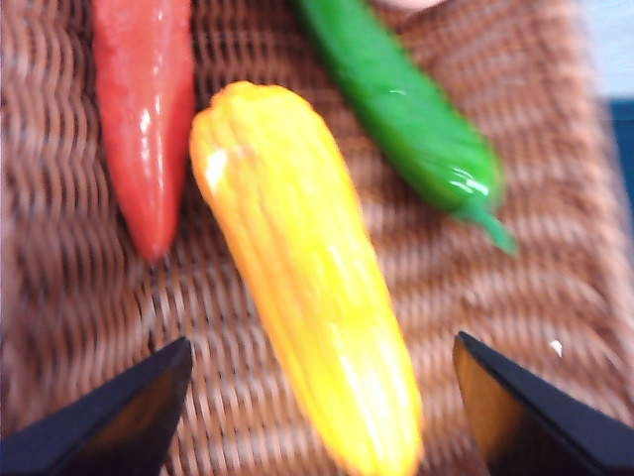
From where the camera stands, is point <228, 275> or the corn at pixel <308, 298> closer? the corn at pixel <308, 298>
